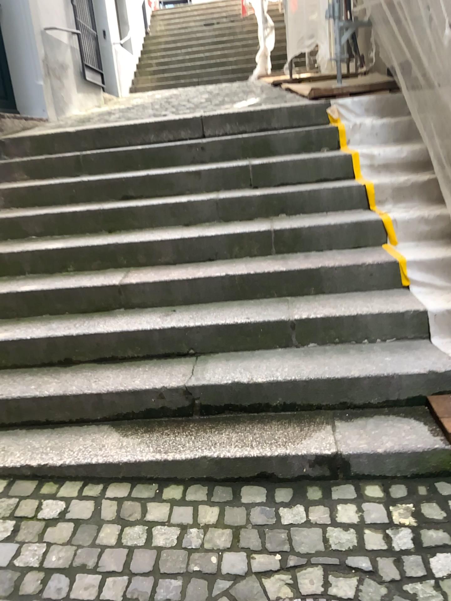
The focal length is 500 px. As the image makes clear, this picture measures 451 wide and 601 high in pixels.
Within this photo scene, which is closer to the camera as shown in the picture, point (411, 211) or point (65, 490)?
point (65, 490)

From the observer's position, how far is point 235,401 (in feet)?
7.41

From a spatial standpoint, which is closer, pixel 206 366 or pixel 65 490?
pixel 65 490

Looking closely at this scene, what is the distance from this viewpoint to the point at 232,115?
375 cm

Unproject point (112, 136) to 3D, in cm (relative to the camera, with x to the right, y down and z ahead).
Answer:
(-86, -122, 389)

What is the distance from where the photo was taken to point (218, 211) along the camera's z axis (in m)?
3.21

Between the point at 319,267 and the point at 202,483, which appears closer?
the point at 202,483

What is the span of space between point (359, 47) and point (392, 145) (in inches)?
44.1

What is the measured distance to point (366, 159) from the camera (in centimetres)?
337

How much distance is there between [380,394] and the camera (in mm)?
2176

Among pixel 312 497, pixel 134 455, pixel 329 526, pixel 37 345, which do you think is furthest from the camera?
pixel 37 345

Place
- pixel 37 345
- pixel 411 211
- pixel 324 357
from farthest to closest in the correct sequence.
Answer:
1. pixel 411 211
2. pixel 37 345
3. pixel 324 357

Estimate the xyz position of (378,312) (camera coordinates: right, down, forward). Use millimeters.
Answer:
(732, 87, 2398)

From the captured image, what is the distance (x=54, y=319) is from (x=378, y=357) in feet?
5.59

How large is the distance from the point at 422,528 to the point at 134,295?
1.77 m

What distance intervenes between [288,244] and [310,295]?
41cm

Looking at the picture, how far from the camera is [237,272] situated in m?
2.77

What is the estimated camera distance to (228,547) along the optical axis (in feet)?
5.65

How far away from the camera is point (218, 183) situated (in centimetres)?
345

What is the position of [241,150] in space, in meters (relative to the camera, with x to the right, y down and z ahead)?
(0.13, -1.05, 3.69)

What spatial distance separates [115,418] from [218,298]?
2.70 ft

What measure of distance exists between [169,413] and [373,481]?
913 millimetres

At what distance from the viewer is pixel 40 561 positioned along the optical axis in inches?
66.5
